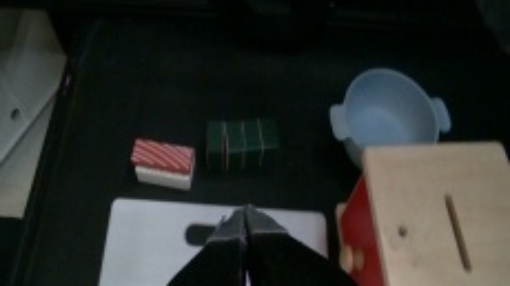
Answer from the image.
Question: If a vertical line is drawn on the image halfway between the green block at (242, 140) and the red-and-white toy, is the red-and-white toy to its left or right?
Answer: left

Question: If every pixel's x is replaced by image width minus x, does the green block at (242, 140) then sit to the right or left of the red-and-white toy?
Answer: left

